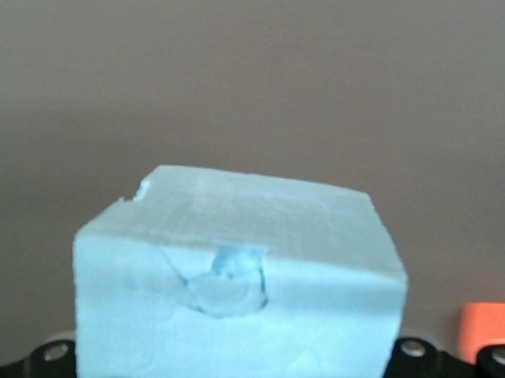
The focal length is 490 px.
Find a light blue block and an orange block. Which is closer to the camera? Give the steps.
Light blue block: at (239, 296), depth ≈ 8.5 cm
Orange block: at (489, 324), depth ≈ 50.9 cm
Compare the depths: 8.5 < 50.9
Closer to the camera: light blue block
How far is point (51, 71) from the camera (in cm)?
49.0
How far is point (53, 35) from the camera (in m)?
0.480
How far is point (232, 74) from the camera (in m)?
0.485
